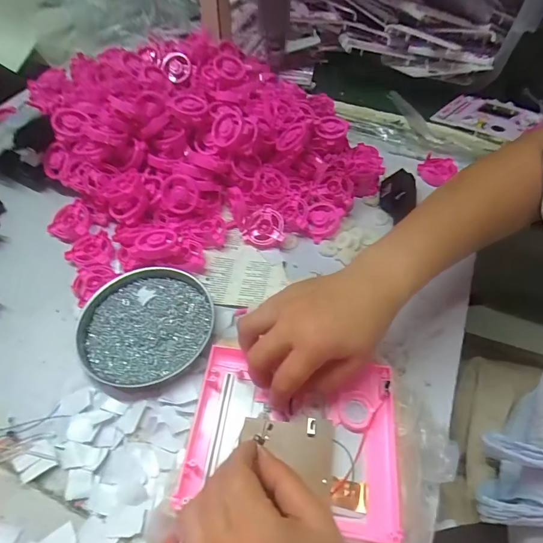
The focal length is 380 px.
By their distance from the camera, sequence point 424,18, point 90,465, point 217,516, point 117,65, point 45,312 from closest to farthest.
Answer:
1. point 217,516
2. point 90,465
3. point 45,312
4. point 117,65
5. point 424,18

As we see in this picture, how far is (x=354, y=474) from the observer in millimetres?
297

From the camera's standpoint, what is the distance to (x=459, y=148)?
0.58 m

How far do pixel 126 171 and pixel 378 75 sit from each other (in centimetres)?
56.1

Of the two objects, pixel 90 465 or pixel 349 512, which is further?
pixel 90 465

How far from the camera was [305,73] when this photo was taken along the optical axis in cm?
71.2

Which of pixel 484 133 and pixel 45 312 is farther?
pixel 484 133

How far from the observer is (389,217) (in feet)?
1.64

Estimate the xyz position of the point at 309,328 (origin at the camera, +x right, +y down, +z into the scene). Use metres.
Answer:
(0.029, 0.044, 0.291)

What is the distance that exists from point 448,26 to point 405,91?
0.387 feet

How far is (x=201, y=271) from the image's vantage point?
17.75 inches

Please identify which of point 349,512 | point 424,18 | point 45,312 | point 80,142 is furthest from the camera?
point 424,18

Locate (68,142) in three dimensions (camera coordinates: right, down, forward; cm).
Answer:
(-26.2, -16.7, 49.3)

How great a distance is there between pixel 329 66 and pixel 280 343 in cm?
64.5

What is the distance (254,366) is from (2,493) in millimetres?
230

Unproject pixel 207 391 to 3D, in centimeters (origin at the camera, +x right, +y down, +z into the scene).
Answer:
(-5.7, 10.7, 33.8)

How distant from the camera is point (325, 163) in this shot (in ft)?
1.67

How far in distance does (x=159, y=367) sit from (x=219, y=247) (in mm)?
165

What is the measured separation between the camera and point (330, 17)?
2.286 ft

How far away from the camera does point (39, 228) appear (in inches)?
19.58

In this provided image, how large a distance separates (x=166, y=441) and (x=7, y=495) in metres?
0.13

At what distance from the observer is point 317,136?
1.786 feet
